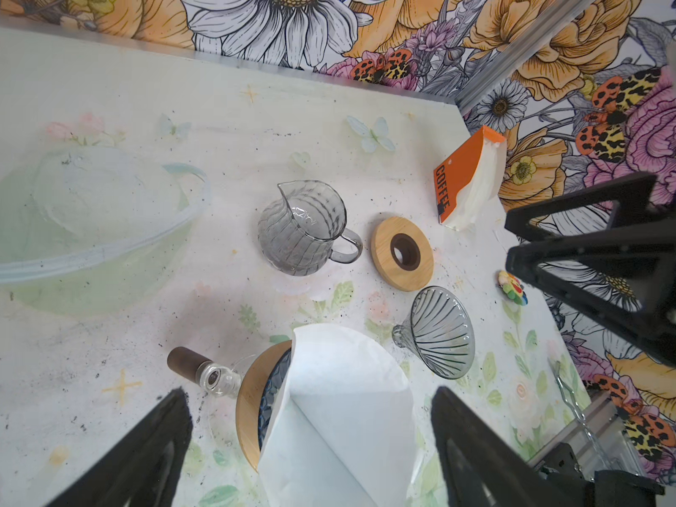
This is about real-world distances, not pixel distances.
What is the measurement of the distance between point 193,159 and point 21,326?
0.826 feet

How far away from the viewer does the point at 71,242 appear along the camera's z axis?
28.3 centimetres

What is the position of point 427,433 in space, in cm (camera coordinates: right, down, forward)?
(12.5, 23.9, 42.9)

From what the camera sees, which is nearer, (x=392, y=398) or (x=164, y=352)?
(x=392, y=398)

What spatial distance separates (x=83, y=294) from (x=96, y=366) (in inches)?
2.76

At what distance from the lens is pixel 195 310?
0.324 meters

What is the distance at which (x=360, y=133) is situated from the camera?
1.857 ft

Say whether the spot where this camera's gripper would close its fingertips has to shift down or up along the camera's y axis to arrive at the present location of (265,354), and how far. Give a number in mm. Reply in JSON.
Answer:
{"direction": "down", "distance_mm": 29}

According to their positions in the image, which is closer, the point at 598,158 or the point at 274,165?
the point at 274,165

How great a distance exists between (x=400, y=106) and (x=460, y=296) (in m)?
0.414

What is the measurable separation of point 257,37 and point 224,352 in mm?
488

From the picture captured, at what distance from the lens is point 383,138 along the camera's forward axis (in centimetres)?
59.4

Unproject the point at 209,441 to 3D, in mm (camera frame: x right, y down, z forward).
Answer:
(-136, 184, 294)

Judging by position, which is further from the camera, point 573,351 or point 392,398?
point 573,351

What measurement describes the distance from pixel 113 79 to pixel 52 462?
41.9 centimetres

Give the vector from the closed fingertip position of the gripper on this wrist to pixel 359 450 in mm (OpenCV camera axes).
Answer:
(23, 71, 96)

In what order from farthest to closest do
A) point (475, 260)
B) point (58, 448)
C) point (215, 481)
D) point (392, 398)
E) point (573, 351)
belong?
point (573, 351) > point (475, 260) > point (215, 481) > point (58, 448) > point (392, 398)

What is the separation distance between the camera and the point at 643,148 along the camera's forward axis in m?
0.583

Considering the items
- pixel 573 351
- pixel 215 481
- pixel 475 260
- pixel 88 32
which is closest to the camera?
pixel 215 481

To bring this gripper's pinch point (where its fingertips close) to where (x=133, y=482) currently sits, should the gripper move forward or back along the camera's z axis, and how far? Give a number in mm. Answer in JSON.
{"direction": "back", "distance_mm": 33}

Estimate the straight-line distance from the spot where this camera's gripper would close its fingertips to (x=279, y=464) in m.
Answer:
0.094

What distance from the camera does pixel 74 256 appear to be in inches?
11.05

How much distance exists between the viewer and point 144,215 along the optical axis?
327mm

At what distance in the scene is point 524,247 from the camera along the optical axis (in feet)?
0.574

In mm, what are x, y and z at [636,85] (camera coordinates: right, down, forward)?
(552, -293, 578)

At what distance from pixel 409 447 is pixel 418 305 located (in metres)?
0.249

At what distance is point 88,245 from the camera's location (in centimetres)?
29.0
